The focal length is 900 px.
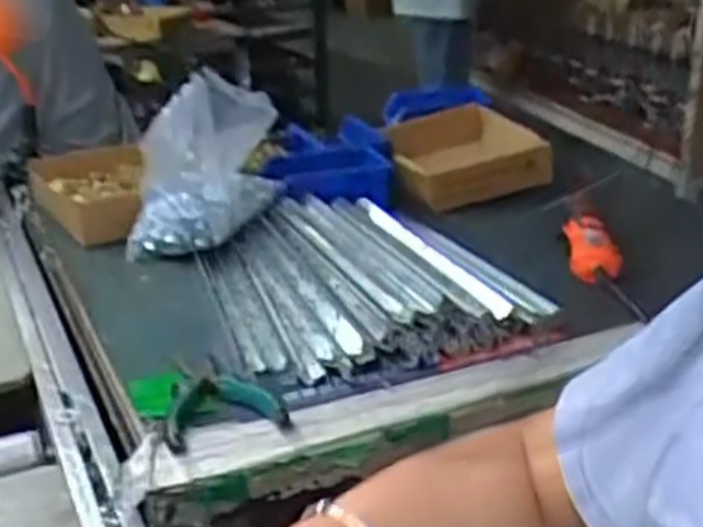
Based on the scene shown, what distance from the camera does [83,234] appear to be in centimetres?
105.4

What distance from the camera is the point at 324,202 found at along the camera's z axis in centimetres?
100.6

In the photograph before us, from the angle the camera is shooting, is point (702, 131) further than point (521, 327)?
Yes

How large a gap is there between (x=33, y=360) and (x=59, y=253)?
0.692ft

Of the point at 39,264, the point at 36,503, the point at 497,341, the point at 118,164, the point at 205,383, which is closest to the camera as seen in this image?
the point at 36,503

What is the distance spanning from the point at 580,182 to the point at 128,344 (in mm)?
1289

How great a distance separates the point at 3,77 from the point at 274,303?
34.12 inches

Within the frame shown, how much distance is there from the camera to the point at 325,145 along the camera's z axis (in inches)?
44.46

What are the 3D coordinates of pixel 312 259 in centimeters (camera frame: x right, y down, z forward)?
(-4.0, -0.4, 90.3)

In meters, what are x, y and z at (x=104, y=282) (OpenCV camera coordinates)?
(-0.264, 0.020, 0.953)

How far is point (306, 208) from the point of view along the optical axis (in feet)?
3.282

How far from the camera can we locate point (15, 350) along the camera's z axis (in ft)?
2.885

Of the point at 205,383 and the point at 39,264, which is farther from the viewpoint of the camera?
the point at 39,264

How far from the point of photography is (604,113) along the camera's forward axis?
2606 millimetres

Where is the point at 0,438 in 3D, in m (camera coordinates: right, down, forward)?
(-0.289, 0.145, 0.735)

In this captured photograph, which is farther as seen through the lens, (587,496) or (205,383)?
(205,383)

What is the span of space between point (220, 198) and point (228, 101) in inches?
4.92

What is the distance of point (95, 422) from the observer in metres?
0.731

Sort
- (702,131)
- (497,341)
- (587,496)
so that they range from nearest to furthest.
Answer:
1. (587,496)
2. (497,341)
3. (702,131)

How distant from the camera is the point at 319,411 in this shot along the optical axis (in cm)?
68.5

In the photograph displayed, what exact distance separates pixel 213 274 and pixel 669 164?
4.954 feet

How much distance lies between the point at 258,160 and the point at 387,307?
1.558 ft

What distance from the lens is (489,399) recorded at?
2.380 feet
